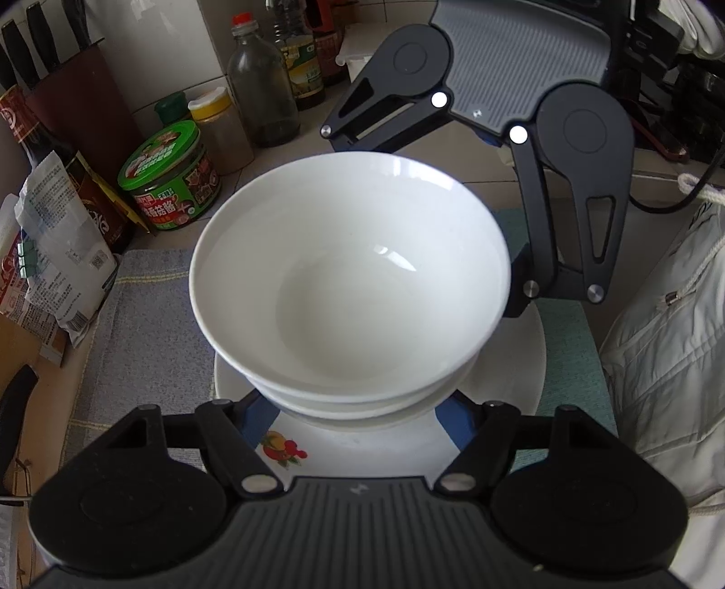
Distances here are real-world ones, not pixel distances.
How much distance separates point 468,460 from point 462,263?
7.7 cm

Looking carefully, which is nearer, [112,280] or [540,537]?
[540,537]

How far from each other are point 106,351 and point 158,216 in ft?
0.483

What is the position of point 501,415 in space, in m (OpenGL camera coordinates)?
(0.044, -0.034, -0.092)

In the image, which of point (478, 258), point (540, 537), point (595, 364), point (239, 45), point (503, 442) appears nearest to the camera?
point (540, 537)

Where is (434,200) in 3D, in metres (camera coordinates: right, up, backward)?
(0.031, 0.043, -0.131)

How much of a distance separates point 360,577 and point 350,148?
17.2cm

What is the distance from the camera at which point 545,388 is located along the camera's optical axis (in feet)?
0.602

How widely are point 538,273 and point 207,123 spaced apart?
0.350 meters

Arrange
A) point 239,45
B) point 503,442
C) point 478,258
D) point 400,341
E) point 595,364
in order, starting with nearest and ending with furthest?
point 503,442 → point 478,258 → point 400,341 → point 595,364 → point 239,45

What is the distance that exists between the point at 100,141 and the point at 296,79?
0.874ft

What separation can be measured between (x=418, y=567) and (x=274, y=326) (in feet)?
0.360

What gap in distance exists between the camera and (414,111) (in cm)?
13.3

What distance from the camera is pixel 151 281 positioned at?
27.9 cm

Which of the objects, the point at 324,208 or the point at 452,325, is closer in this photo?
the point at 452,325

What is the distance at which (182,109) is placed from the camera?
0.302 metres

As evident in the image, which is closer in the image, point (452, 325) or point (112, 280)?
point (452, 325)

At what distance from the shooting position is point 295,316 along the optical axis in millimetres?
141

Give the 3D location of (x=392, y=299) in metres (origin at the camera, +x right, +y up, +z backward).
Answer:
(0.015, 0.002, -0.145)

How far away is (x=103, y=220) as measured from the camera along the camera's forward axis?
280mm

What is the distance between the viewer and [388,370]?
4.98 inches

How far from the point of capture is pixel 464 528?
4.5cm

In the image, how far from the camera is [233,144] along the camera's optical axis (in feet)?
1.104
